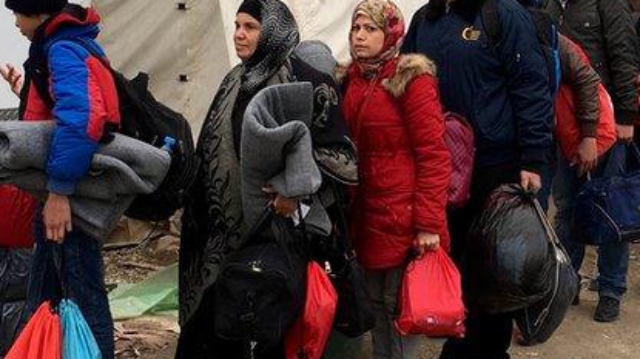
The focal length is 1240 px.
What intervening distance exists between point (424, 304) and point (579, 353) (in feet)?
4.71

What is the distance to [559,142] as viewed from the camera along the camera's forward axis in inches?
221

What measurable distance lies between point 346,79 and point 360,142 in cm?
28

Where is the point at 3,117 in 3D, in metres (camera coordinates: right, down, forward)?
(-1.56, -0.31, 6.39)

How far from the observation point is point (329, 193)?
4.41 meters

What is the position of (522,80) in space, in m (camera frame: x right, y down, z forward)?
(0.78, -0.38, 4.75)

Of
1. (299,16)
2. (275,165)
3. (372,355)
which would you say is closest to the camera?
(275,165)

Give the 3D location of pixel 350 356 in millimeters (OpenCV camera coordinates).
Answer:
(139, 774, 5501)

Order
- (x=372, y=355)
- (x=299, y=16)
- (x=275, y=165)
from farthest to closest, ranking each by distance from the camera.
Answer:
(x=299, y=16) > (x=372, y=355) > (x=275, y=165)

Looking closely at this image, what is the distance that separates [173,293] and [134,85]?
2152 mm

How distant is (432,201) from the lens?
4513mm

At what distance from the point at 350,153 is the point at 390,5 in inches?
23.7

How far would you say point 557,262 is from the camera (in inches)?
189

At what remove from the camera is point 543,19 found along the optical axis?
16.6 ft

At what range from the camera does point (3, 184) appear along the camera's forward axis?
426 cm

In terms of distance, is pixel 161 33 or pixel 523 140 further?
pixel 161 33

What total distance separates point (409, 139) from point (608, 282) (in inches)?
79.5

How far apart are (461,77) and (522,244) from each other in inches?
26.8

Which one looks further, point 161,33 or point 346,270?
point 161,33

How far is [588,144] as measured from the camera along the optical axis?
5.41 m

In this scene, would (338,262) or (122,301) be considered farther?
(122,301)

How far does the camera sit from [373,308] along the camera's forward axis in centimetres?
472

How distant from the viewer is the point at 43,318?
418 cm
